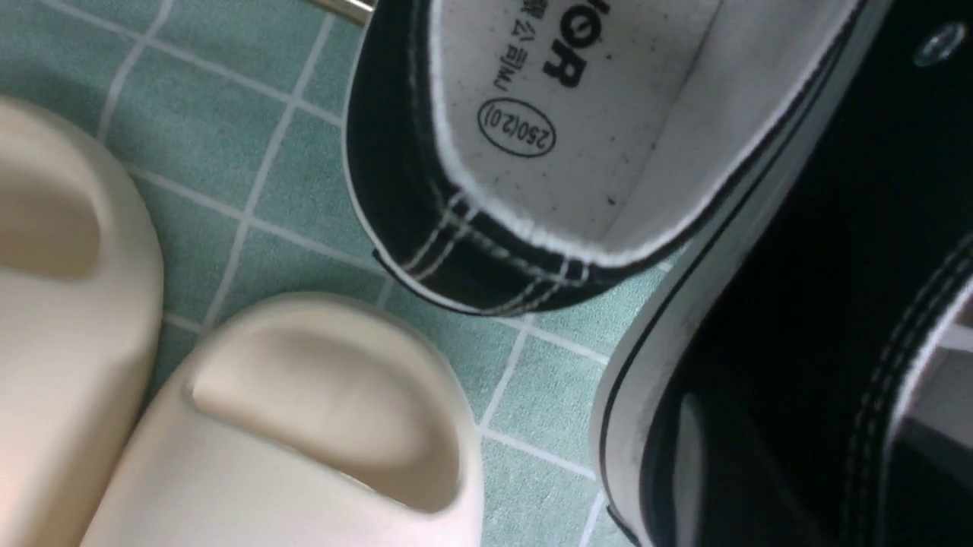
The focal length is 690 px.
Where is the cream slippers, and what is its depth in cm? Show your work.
Pixel: (304, 425)
Edges: (142, 420), (473, 420)
Apparent size = 473 - 142 = 331 px
True size ~ 9.3 cm
Depth = focal length * true size / apparent size = 690 * 9.3 / 331 = 19.4 cm
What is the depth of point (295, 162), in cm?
21.2
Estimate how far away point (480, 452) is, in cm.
21.8
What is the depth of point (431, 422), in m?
0.212
